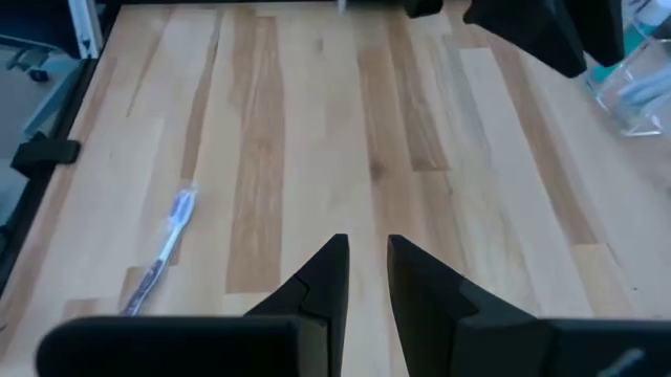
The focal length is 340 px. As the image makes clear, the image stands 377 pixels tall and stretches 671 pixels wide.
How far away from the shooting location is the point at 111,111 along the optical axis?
14.93 inches

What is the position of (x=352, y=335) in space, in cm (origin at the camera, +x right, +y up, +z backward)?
(1.3, -11.7, -27.2)

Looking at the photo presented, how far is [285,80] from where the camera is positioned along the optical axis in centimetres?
40.7

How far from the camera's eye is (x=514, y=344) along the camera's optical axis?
0.138ft

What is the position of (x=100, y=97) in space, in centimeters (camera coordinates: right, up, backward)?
(-27.2, 10.6, -38.8)

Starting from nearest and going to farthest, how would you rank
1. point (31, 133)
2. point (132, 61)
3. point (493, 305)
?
point (493, 305), point (31, 133), point (132, 61)

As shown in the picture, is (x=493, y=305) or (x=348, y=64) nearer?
(x=493, y=305)

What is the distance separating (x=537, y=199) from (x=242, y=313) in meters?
0.296

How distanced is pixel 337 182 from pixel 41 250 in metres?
0.273

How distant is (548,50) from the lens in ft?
0.682

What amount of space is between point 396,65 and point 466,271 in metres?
0.261

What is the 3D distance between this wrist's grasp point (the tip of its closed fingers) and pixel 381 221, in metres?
0.214

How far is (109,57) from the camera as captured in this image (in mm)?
421

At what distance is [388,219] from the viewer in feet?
1.056

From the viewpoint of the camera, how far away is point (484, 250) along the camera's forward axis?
0.308 metres

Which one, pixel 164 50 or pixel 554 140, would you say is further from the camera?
pixel 164 50

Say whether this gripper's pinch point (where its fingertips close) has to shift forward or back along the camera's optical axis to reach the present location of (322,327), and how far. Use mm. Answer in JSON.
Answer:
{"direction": "back", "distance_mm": 56}

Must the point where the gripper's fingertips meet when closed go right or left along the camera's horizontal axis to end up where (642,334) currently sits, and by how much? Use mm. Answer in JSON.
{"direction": "right", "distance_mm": 21}

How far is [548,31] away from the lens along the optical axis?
0.201 m

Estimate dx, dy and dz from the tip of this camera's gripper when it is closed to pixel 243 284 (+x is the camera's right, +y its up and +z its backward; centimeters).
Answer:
(-9.0, -6.3, -18.1)

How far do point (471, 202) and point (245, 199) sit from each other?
0.720 ft

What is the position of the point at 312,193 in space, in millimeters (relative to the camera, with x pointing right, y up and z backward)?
(-23, -4, -334)

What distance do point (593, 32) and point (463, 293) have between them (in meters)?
0.238

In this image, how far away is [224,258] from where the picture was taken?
301 mm

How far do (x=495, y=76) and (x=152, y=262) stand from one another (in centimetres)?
42.7

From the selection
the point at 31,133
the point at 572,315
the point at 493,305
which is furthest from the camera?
the point at 31,133

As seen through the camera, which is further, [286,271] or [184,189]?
[184,189]
